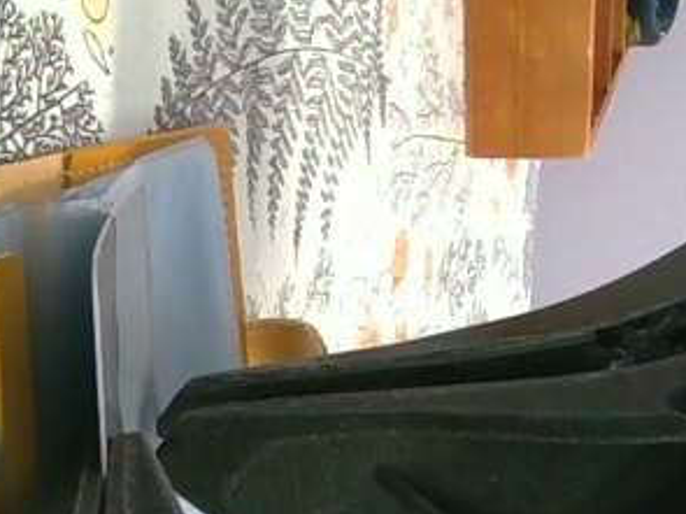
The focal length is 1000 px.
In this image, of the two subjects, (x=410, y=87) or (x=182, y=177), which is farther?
(x=410, y=87)

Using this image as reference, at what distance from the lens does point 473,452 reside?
0.158 meters

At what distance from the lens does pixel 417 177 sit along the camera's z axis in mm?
368

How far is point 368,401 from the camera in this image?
0.160 metres

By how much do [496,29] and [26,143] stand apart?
0.313 meters

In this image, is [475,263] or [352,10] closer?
[352,10]

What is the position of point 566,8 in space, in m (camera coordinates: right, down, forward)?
(0.082, -0.094, 0.416)

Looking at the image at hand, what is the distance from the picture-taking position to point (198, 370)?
0.611ft

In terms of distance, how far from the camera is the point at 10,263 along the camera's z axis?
125 millimetres

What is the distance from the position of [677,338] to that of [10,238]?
11.0 cm

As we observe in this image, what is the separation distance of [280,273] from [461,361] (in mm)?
80

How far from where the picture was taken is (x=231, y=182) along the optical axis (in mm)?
204

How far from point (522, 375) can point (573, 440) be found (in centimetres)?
2.2

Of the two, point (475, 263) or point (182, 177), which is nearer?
point (182, 177)

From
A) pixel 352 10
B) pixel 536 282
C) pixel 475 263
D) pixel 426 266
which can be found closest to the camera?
pixel 352 10

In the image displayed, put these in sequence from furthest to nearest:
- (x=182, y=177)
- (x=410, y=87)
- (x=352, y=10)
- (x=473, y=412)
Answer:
(x=410, y=87)
(x=352, y=10)
(x=182, y=177)
(x=473, y=412)

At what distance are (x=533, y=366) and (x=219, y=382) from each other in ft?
0.169

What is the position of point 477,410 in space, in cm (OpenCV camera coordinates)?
(1.9, 2.3, 15.6)

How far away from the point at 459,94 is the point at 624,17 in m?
0.182

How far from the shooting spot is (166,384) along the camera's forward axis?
0.176 metres

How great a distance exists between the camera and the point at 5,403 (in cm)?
12.3

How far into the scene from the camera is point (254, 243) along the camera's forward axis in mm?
227

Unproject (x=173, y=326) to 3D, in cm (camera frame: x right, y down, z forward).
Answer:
(-3.1, 1.3, 17.9)
